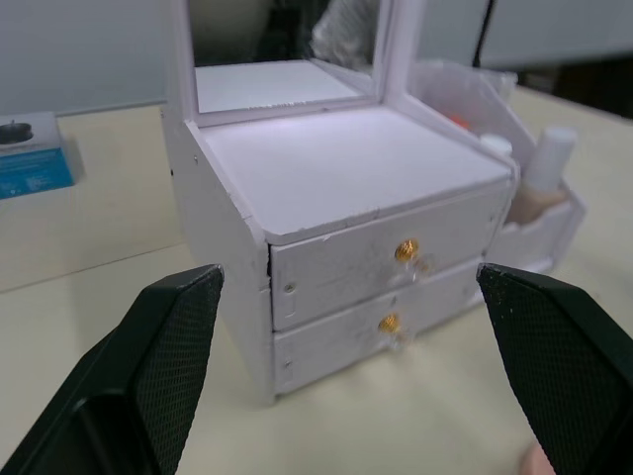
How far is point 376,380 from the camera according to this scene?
230 mm

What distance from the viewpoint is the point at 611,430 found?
0.197ft

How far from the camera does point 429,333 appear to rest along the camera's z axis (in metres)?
0.262

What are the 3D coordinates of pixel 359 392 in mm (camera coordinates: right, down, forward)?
(25, 89, 222)

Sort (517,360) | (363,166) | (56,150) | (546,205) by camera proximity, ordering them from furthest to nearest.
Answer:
(56,150)
(546,205)
(363,166)
(517,360)

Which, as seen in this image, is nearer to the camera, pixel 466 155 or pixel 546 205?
pixel 466 155

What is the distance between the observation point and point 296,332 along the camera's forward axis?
0.184 metres

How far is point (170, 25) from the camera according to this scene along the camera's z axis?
0.193 metres

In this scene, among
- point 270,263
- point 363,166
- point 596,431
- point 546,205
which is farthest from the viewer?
point 546,205

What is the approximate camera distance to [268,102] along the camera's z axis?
10.00 inches

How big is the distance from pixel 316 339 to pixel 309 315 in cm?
2.1

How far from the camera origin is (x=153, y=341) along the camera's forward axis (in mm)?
63

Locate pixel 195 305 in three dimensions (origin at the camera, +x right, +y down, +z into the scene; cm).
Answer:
(-2.5, 1.5, 8.2)

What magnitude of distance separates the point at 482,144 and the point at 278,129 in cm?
12.3

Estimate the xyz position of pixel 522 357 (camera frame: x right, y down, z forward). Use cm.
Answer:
(4.4, 2.6, 8.2)

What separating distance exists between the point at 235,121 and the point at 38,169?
0.249m

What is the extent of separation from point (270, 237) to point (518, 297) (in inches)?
3.71

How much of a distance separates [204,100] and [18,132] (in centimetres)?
25.9

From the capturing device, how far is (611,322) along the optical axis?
67 mm

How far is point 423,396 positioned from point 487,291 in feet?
0.481

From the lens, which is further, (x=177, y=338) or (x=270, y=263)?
(x=270, y=263)

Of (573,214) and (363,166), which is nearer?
(363,166)

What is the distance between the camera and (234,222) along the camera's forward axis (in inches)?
6.77
